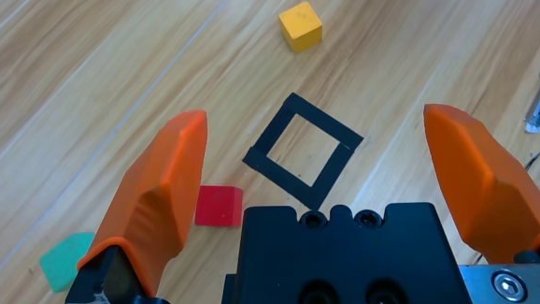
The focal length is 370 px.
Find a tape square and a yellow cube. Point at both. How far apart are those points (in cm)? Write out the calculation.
Tape square: pixel (269, 126), depth ≈ 43.9 cm
Yellow cube: pixel (301, 25), depth ≈ 43.8 cm
Offset across the image ≈ 12.6 cm
Depth offset = 43.9 − 43.8 = 0.1 cm
Straight-line distance = √(offset across the image² + depth offset²) = √(12.6² + 0.1²) = 12.6 cm
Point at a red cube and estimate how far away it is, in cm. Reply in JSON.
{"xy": [220, 208], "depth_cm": 37.2}
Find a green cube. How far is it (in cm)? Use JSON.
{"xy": [62, 259], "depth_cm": 36.5}
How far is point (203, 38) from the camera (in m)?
0.485
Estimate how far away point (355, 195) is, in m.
0.406
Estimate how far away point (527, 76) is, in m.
0.438
